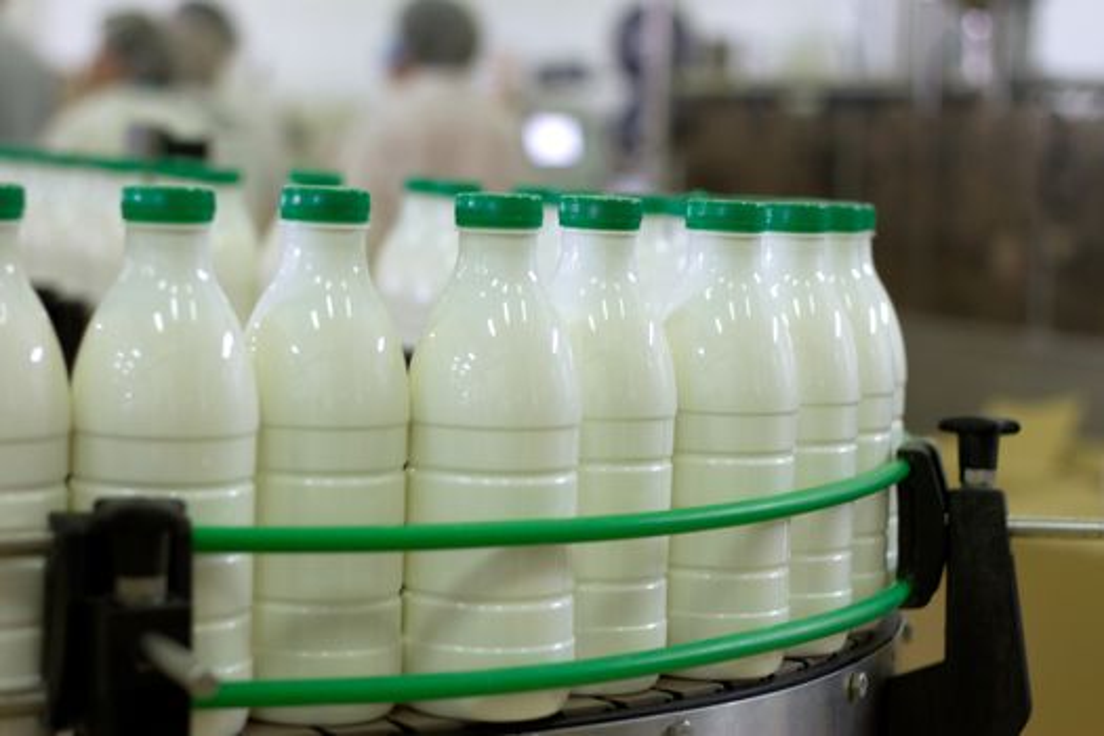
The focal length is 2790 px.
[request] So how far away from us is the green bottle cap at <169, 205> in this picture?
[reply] It's roughly 129.4 cm from the lens.
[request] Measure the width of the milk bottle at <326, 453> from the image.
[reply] Looks like 6.8 cm.
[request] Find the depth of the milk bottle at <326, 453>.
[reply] Its depth is about 131.8 cm.
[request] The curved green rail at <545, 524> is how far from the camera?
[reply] 130.4 cm from the camera.
